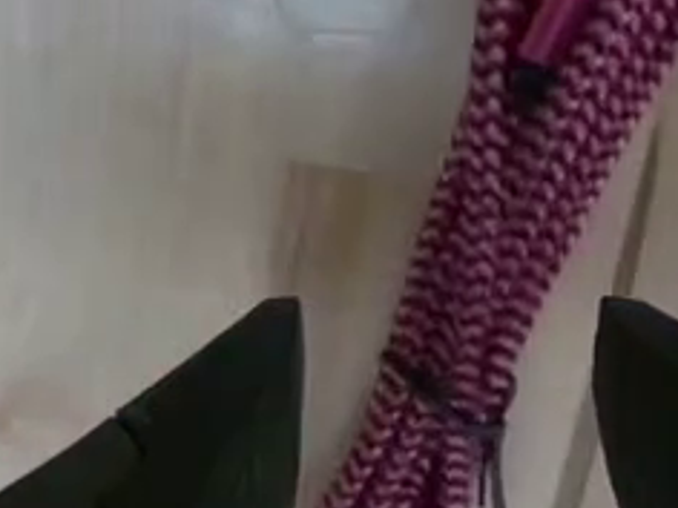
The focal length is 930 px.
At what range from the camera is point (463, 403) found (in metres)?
0.113

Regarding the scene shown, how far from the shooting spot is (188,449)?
0.233 ft

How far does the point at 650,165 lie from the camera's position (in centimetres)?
11.0

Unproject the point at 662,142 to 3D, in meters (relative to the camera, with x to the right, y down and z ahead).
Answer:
(0.038, -0.013, 0.109)

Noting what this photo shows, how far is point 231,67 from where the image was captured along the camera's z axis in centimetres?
11.3

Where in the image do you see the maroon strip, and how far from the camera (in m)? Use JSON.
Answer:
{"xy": [512, 222], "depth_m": 0.105}

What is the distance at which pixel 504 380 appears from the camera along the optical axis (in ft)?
0.368

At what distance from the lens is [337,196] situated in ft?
0.382

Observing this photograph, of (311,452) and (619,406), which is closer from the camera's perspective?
(619,406)

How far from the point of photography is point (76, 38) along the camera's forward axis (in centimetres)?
11.5

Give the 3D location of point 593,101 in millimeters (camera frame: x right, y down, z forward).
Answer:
(28, -16, 99)

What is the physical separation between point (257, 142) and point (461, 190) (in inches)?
1.04

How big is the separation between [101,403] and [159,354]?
0.038 ft

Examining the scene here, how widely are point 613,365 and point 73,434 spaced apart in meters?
0.075

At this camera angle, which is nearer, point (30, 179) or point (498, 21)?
point (498, 21)

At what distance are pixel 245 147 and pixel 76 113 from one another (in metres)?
0.022

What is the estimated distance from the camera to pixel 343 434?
12.6cm
